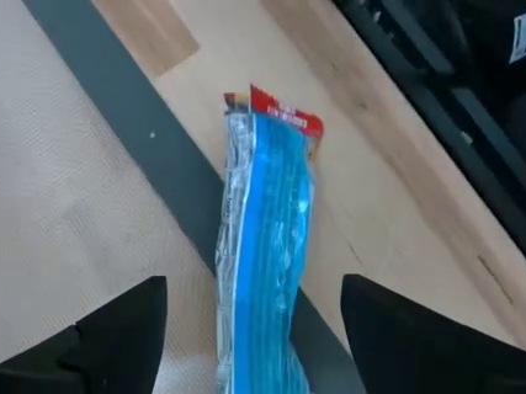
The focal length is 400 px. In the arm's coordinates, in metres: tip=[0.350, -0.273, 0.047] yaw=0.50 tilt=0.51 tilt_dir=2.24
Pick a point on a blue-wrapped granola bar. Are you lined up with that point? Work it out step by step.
Blue-wrapped granola bar: at (264, 266)
Where the gripper would land: (258, 294)
Error right in the image ≈ 0.002 m
Error up in the image ≈ 0.008 m
Image right, in the arm's axes = (cos(yaw), sin(yaw)) = (cos(0.50), sin(0.50)) = (0.878, 0.479)
Image up, in the arm's axes = (-sin(yaw), cos(yaw)) = (-0.479, 0.878)
Move = error right * image right + error up * image up = 0.002 * (0.878, 0.479) + 0.008 * (-0.479, 0.878) = (-0.002, 0.008) m
New position = tip + move = (0.350, -0.273) + (-0.002, 0.008) = (0.348, -0.265) m
Distance to move = sqrt((-0.002)^2 + 0.008^2) = 0.008 m
Lined up (within 0.02 m)? 0.008 < 0.02, so yes
